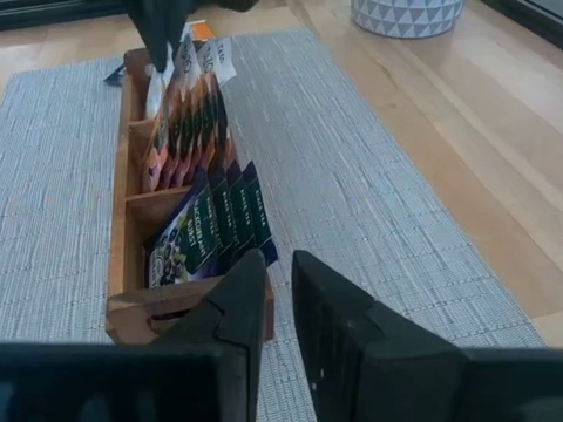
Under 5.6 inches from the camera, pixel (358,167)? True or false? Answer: false
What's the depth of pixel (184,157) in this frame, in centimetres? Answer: 21.8 centimetres, roughly.
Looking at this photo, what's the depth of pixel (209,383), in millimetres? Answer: Maybe 35 millimetres.
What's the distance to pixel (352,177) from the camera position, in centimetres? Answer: Maybe 29.5 centimetres.
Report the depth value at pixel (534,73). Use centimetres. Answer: Approximately 39.5 centimetres.
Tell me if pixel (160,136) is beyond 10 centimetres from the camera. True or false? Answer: true
